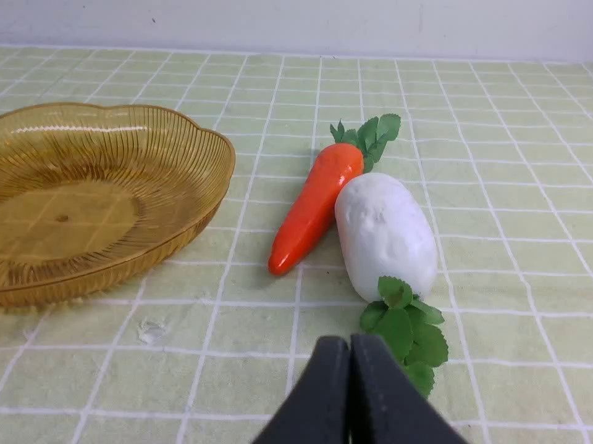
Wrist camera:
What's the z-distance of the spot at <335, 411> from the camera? roughly 3.3 in
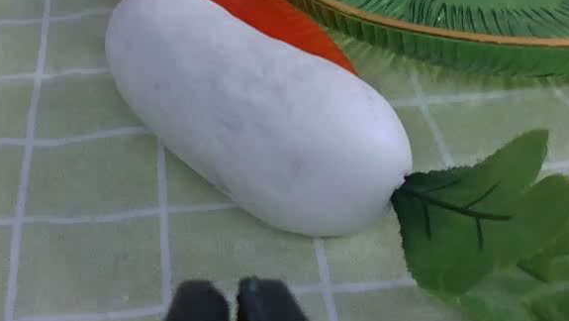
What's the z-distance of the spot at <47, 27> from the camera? roughly 14.7 in
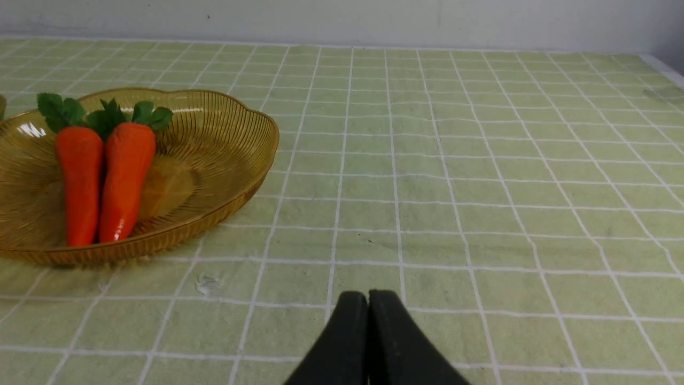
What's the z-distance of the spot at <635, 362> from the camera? roughly 11.0 in
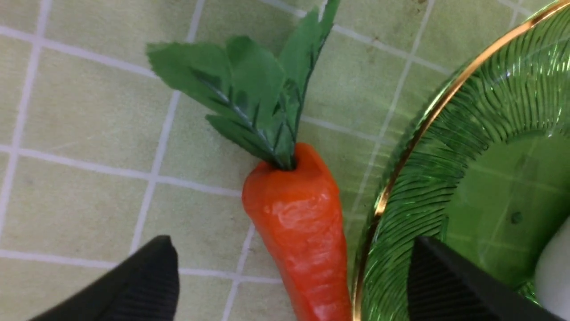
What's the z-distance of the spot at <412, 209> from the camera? roughly 8.0 in
